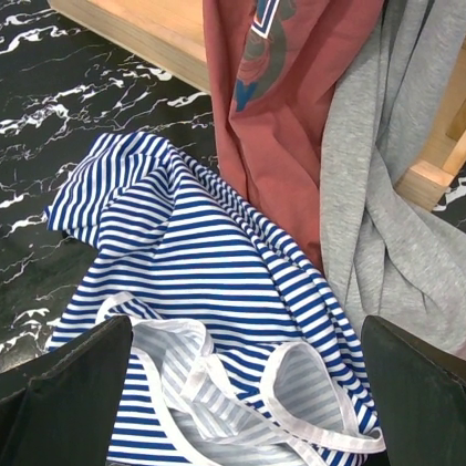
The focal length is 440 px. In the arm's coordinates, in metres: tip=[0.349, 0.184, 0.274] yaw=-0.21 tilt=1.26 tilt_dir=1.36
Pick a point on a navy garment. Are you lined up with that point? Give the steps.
Navy garment: pixel (247, 386)
Going straight down, the gripper lands at: (255, 391)
Gap right in the image ≈ -0.006 m
Gap up in the image ≈ 0.004 m
Image right, in the arm's axes = (cos(yaw), sin(yaw)) = (cos(-0.21), sin(-0.21)) = (0.978, -0.208)
Image up, in the arm's axes = (-sin(yaw), cos(yaw)) = (0.208, 0.978)
Move = gap right × image right + gap up × image up = -0.006 × (0.978, -0.208) + 0.004 × (0.208, 0.978) = (-0.005, 0.005) m
Goal = tip + move = (0.349, 0.184) + (-0.005, 0.005) = (0.344, 0.189) m
Distance to move = √((-0.005)² + 0.005²) = 0.007 m
Lined up (within 0.02 m)? 0.007 < 0.02, so yes
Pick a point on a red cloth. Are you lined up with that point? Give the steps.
Red cloth: pixel (279, 54)
Going straight down, the gripper lands at: (255, 391)
Gap right in the image ≈ 0.024 m
Gap up in the image ≈ 0.236 m
Image right, in the arm's axes = (cos(yaw), sin(yaw)) = (cos(-0.21), sin(-0.21)) = (0.978, -0.208)
Image up, in the arm's axes = (-sin(yaw), cos(yaw)) = (0.208, 0.978)
Move = gap right × image right + gap up × image up = 0.024 × (0.978, -0.208) + 0.236 × (0.208, 0.978) = (0.073, 0.226) m
Goal = tip + move = (0.349, 0.184) + (0.073, 0.226) = (0.422, 0.410) m
Distance to move = √(0.073² + 0.226²) = 0.237 m
Lined up (within 0.02 m)? 0.237 ≥ 0.02, so no
